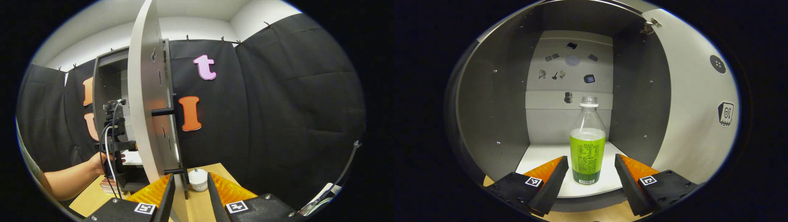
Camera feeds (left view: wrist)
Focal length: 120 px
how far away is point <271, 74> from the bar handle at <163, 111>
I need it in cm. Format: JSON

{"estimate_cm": 105.6}

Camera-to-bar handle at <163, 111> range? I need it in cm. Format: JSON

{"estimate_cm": 15.3}

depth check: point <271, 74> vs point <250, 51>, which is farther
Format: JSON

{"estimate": "point <250, 51>"}

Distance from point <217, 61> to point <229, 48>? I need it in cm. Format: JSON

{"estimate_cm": 27.7}

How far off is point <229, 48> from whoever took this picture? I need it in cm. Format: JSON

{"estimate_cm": 104.6}

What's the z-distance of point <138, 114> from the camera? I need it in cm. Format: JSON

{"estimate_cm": 11.0}

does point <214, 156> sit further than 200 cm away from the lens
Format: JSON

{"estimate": false}

